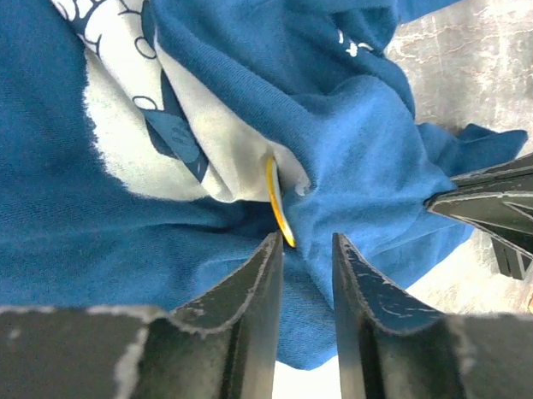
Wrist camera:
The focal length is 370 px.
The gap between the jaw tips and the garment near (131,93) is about 9 centimeters.
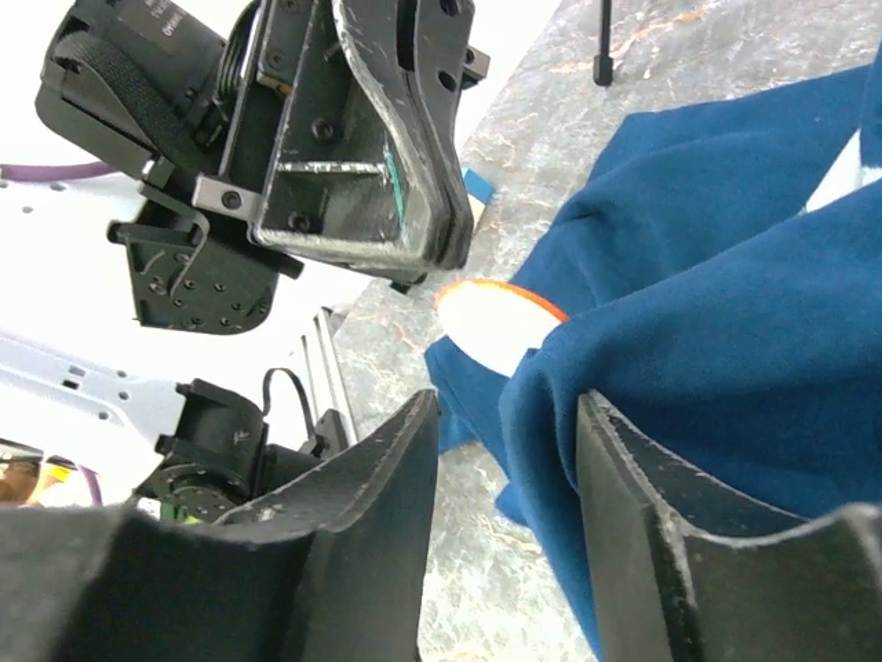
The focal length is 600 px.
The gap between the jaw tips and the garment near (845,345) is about 8 centimeters.
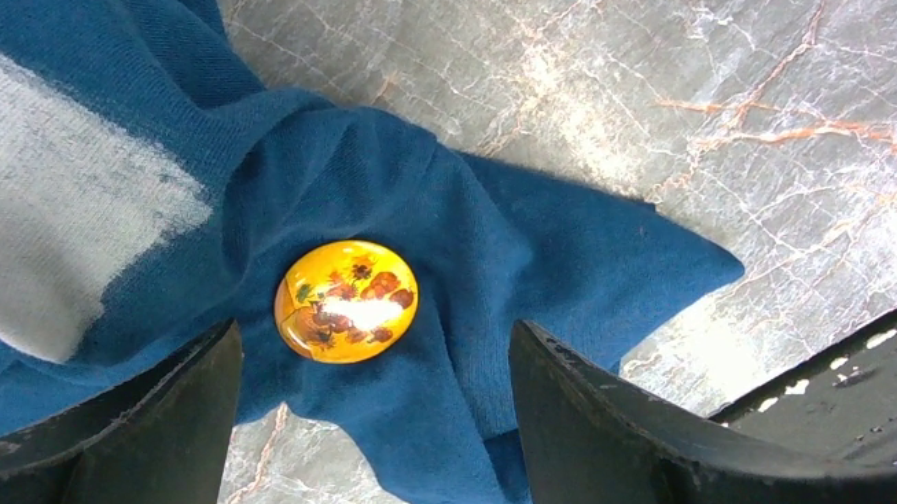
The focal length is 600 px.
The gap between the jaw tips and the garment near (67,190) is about 8 centimeters.
